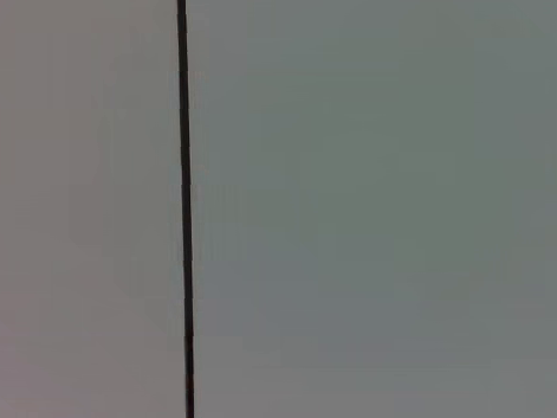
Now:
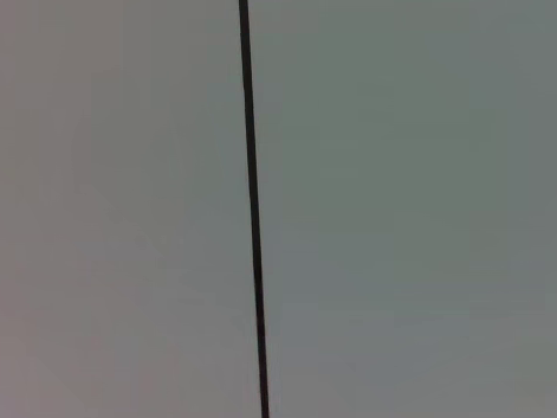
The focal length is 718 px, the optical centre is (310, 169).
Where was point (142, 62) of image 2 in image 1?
[78, 128]
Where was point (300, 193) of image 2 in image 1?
[234, 263]
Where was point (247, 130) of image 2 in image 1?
[182, 199]
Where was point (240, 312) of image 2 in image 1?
[169, 383]
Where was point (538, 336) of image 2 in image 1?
[468, 411]
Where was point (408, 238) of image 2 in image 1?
[341, 310]
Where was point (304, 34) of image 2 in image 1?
[242, 107]
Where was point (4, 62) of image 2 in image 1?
out of view
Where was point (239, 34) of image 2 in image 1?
[177, 105]
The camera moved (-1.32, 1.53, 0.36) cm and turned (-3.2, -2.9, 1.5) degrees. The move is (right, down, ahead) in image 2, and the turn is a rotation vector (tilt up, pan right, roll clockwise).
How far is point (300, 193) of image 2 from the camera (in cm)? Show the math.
In image 1: (234, 263)
Lens distortion: small
Corrected for the turn = (234, 263) rotated by (3.2, 2.9, -1.5) degrees = (273, 224)
Parallax in y = 224 - 193 = 31 px
Pixels from centre = 224 - 169 = 55 px
Depth = (focal length * move down - pixels from centre * move ahead) / parallax = (718 * 1.53 - 55 * 0.36) / 31 = (1098.54 - 19.8) / 31 = 1078.74 / 31 = 34.8 cm
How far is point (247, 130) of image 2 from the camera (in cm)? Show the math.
In image 1: (182, 199)
Lens distortion: small
Corrected for the turn = (182, 199) rotated by (3.2, 2.9, -1.5) degrees = (220, 162)
Parallax in y = 162 - 130 = 32 px
Pixels from centre = 162 - 169 = -7 px
Depth = (focal length * move down - pixels from centre * move ahead) / parallax = (718 * 1.53 - (-7) * 0.36) / 32 = (1098.54 - (-2.52)) / 32 = 1101.06 / 32 = 34.4 cm
